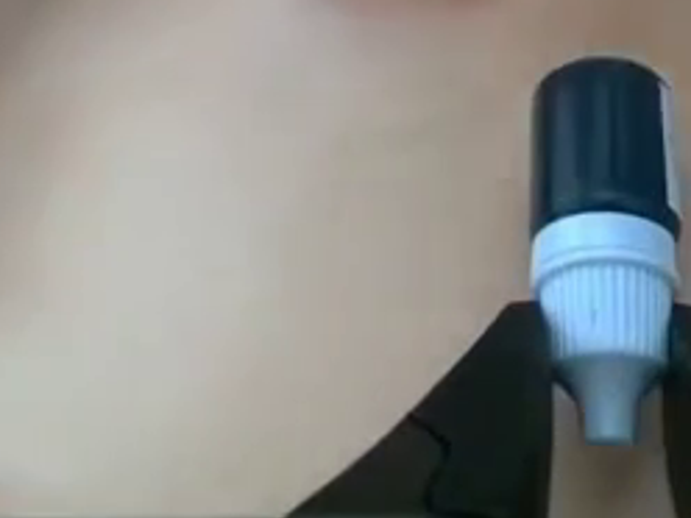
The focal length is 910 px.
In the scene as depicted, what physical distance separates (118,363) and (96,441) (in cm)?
1.2

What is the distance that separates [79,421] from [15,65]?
81 millimetres

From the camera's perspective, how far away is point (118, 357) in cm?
14.7

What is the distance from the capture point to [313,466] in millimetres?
127

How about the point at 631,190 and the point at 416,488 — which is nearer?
the point at 416,488

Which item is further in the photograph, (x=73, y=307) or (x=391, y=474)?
(x=73, y=307)

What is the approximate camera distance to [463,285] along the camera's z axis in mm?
132

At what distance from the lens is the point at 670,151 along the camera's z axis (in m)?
0.105

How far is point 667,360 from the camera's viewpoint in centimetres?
9.2

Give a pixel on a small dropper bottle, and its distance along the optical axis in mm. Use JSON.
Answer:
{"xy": [603, 232], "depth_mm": 97}

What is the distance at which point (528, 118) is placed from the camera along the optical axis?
143mm

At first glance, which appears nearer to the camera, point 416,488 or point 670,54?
point 416,488

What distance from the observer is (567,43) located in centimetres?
14.7

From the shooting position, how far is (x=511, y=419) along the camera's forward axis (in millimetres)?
75

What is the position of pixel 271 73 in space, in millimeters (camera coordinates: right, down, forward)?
(-13, -33, 166)

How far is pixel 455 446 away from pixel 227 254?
85mm

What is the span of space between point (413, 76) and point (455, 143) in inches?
0.68

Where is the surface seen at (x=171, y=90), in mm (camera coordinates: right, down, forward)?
(-31, -31, 172)
